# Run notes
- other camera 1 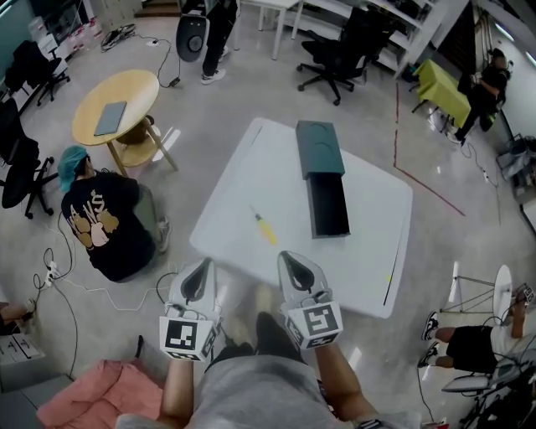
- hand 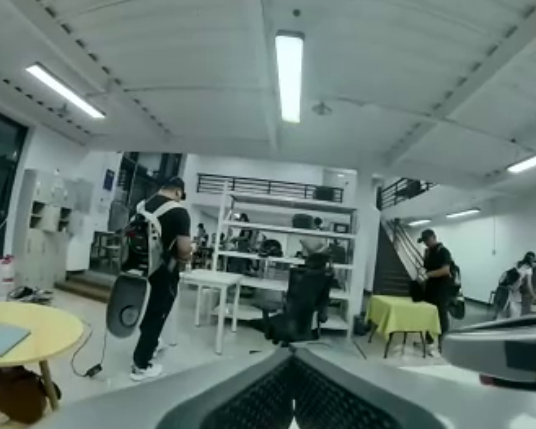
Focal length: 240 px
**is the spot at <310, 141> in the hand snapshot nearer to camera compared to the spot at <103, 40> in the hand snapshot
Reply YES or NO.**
NO

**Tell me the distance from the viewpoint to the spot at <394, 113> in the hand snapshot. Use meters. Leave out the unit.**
2.70

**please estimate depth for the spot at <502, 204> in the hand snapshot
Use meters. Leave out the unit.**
4.09

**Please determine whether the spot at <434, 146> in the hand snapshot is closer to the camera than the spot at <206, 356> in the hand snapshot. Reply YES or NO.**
NO

